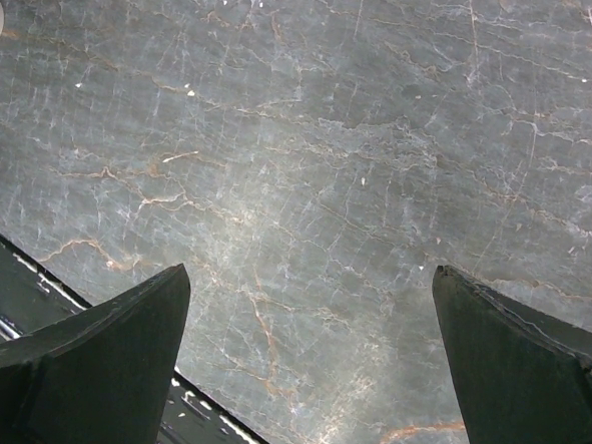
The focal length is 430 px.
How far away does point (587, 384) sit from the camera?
6.3 cm

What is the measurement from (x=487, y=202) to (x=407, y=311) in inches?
3.98

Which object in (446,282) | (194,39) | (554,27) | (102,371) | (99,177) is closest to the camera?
(102,371)

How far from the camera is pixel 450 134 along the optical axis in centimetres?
31.8

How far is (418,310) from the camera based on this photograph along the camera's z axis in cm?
32.8

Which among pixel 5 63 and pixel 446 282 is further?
pixel 5 63

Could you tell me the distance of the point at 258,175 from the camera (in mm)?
356

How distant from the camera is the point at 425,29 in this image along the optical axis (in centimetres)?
32.1

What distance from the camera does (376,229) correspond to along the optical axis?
0.334 meters

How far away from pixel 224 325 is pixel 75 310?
0.479 ft

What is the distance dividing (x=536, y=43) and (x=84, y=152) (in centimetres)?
37.9

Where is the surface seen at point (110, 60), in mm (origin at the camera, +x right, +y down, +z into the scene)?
(-162, -141, 386)

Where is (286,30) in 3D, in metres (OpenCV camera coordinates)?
(-0.007, -0.153, 0.346)

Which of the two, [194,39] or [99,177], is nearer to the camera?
[194,39]

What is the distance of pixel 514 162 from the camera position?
30.8 cm

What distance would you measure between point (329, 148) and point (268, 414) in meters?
0.224

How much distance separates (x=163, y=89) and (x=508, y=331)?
35.3 centimetres

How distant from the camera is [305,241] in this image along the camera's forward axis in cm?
34.8

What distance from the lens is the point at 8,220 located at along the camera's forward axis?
0.417 m

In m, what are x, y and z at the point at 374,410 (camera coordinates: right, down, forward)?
(0.062, 0.149, 0.338)

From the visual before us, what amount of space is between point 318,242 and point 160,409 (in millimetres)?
232

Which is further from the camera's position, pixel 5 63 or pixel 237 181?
pixel 5 63

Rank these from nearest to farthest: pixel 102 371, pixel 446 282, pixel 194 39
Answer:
pixel 102 371 → pixel 446 282 → pixel 194 39
